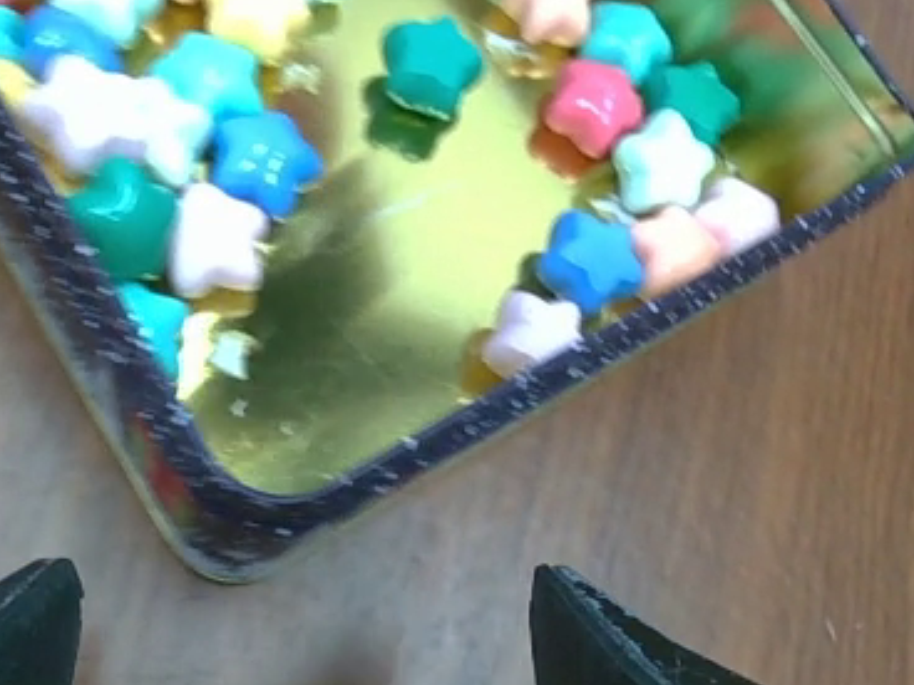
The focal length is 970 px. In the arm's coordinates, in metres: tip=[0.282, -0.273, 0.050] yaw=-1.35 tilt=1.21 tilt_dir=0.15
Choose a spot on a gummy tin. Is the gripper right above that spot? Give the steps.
Gummy tin: pixel (329, 385)
Spot straight below the gripper: (274, 632)
Gap right in the picture ≈ 0.010 m
Gap up in the picture ≈ 0.051 m
Picture right, in the arm's axes = (cos(yaw), sin(yaw)) = (cos(-1.35), sin(-1.35)) = (0.219, -0.976)
Picture up, in the arm's axes = (-sin(yaw), cos(yaw)) = (0.976, 0.219)
Move = gap right × picture right + gap up × picture up = 0.010 × (0.219, -0.976) + 0.051 × (0.976, 0.219) = (0.052, 0.001) m
Goal = tip + move = (0.282, -0.273) + (0.052, 0.001) = (0.334, -0.272) m
Length of the move = √(0.052² + 0.001²) = 0.052 m
Lined up (within 0.02 m)? 0.052 ≥ 0.02, so no
